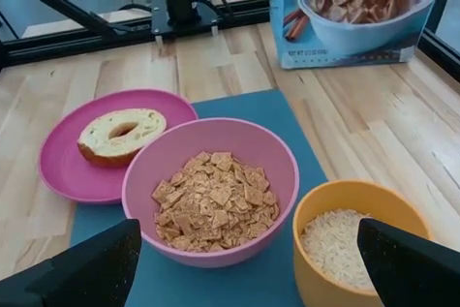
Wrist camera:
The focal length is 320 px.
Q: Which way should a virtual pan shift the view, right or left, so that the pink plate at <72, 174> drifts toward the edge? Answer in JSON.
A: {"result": "right"}
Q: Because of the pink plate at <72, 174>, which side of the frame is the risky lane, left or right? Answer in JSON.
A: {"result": "left"}
